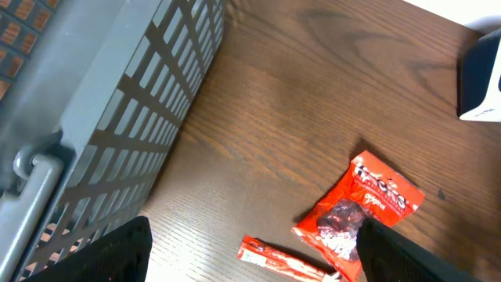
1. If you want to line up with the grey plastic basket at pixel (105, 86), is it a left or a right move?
left
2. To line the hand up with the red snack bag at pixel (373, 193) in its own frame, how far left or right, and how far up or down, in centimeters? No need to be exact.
right by 16 cm, down by 14 cm
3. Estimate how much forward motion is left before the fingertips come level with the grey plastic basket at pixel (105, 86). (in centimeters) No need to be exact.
5 cm
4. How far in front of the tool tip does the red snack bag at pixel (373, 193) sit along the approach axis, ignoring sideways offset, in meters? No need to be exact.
0.21 m
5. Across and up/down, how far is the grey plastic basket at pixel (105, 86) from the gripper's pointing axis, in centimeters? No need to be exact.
left by 7 cm, up by 4 cm
